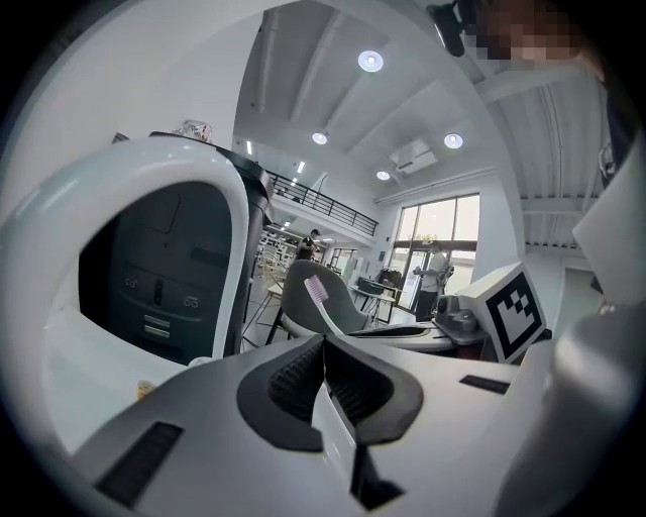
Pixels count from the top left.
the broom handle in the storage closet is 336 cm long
What depth does the camera see the spot at pixel (457, 306) at, in metres? Answer in JSON. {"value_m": 0.12}
How far does the camera sit from the toothbrush at (320, 296), in metres? Answer in JSON. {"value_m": 0.17}
I'm trying to tell which is farther from the camera, the spot at pixel (270, 156) or the spot at pixel (313, 394). Answer in JSON. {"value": "spot at pixel (270, 156)"}
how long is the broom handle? the broom handle is 336 cm long.
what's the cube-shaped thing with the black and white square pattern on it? a cube with a fiducial marker
Can you measure the spot at pixel (270, 156) to the toothbrush at (320, 296), in metres? Answer in JSON. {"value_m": 6.55}
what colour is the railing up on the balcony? black
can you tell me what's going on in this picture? a fisheye view from a gripper holding a toothbrush in a bright, high-ceilinged room with chairs, big windows and a few people around.
